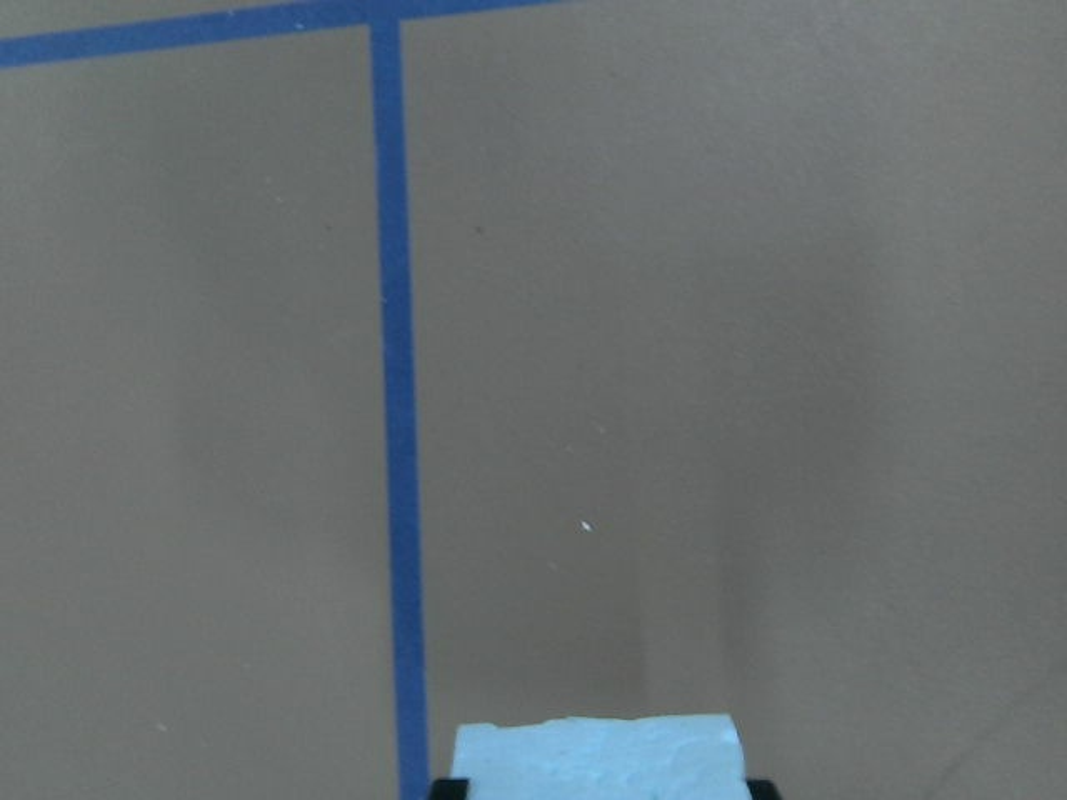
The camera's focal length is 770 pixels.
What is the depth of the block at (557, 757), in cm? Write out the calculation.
Real size ≈ 6.0 cm
Edges: (454, 757), (742, 757)
Apparent size = 742 − 454 = 288 px
Depth = focal length × real size / apparent size = 770 × 6.0 / 288 = 16.0 cm
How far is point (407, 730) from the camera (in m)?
0.24
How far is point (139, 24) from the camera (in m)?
0.26
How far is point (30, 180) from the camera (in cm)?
26.0
